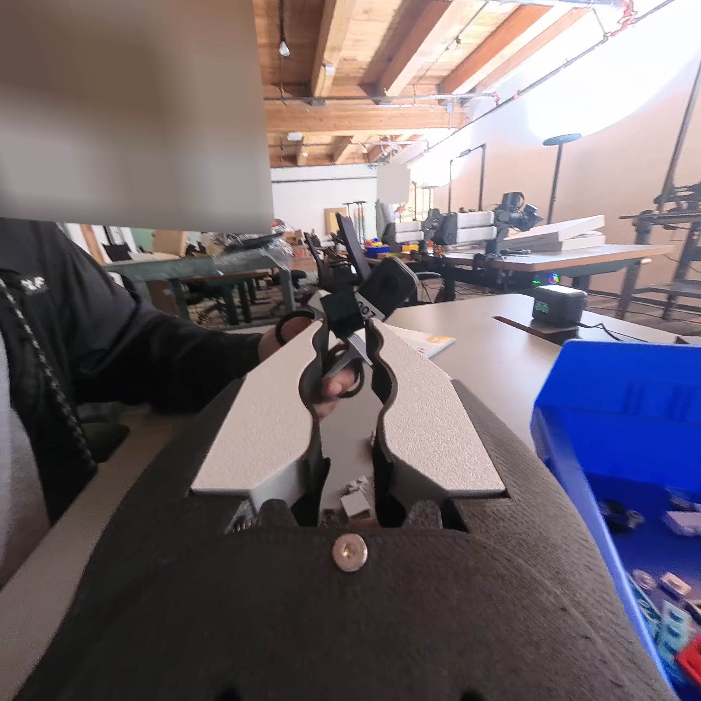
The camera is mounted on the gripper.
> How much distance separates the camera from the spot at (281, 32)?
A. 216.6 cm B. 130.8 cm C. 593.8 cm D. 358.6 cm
D.
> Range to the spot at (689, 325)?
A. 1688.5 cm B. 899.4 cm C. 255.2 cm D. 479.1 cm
C.
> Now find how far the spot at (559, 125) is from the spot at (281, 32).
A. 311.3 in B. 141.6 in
B.
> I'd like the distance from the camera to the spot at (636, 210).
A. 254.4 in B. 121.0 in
B.
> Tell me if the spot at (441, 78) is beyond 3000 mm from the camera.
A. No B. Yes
B.
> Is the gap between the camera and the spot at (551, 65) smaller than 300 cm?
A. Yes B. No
B.
